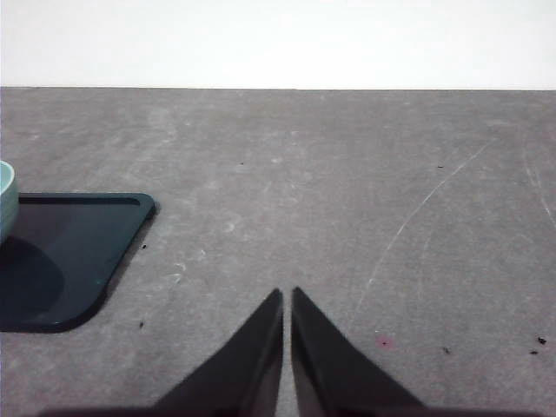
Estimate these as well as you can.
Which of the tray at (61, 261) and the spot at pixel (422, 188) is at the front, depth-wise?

the tray at (61, 261)

